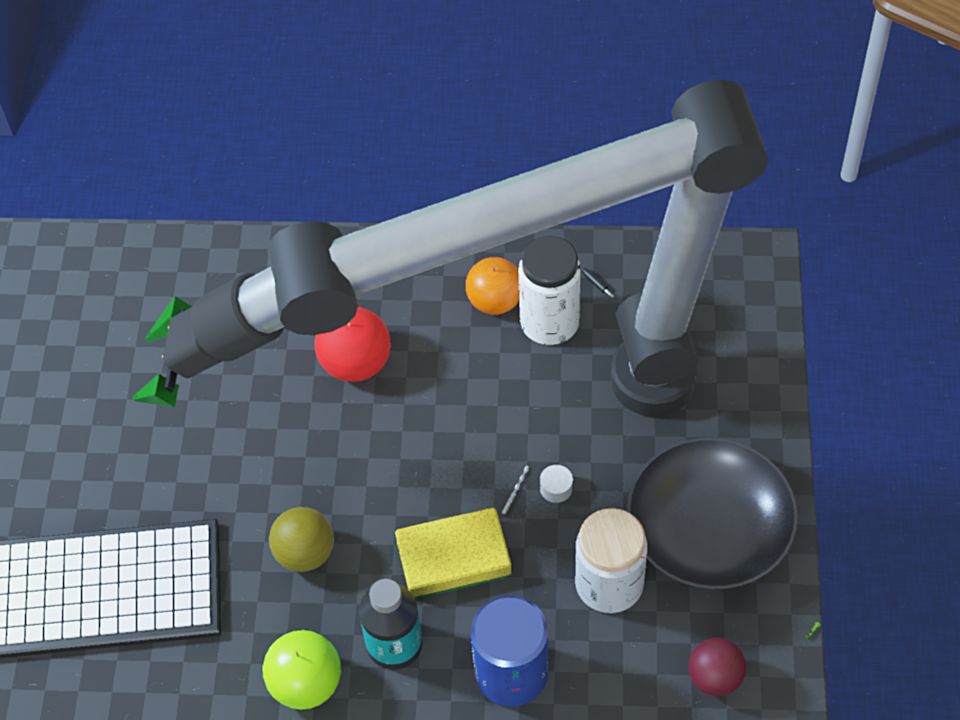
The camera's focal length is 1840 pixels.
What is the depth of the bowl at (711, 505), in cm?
200.7
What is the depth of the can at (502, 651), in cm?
176.5
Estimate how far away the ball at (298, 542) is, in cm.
186.9
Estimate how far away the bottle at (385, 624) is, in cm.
177.4
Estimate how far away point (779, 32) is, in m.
3.463
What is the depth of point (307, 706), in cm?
180.7
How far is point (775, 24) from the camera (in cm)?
347.4
